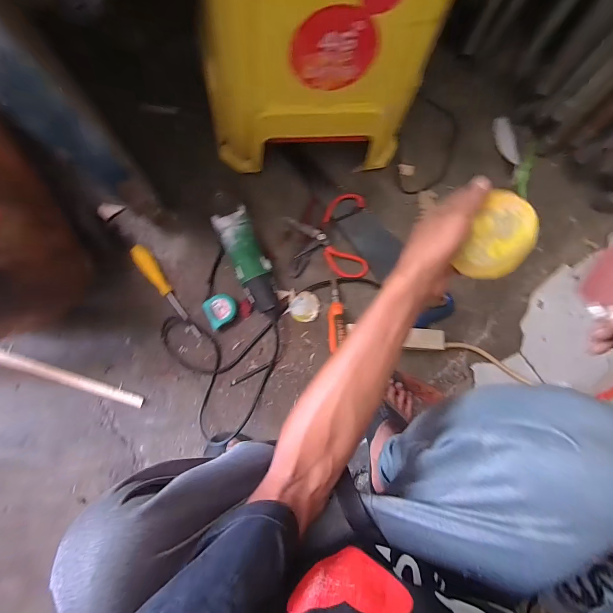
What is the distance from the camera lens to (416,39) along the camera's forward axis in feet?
1.364

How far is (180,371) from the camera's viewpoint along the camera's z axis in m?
0.611

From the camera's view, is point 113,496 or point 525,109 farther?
point 525,109

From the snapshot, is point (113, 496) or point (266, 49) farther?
point (266, 49)

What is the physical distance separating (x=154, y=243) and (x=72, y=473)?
1.456 feet

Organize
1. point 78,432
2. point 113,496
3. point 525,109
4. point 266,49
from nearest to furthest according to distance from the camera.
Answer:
point 113,496
point 266,49
point 78,432
point 525,109

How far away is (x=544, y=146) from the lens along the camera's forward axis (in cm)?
71.1

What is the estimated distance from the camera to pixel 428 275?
31.7cm

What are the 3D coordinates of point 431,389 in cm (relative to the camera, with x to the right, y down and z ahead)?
(26.7, 17.7, 67.1)

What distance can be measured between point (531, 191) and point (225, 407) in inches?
32.55

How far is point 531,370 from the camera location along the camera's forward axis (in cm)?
69.4

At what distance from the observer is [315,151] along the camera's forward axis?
660 mm

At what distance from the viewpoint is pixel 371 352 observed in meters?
0.320

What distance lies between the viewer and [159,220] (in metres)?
0.654

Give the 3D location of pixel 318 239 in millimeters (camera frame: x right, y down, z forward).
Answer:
(25, -138, 650)

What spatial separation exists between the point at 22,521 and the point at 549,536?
2.496 ft

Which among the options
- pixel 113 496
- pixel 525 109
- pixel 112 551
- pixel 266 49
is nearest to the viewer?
pixel 112 551

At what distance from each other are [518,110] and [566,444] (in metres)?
0.800

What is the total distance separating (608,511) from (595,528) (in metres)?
0.017

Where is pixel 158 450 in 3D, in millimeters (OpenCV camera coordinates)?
(-278, 270, 589)

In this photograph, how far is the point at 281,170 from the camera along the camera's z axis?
2.200 ft

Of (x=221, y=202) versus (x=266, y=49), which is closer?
(x=266, y=49)

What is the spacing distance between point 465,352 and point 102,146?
0.742 meters
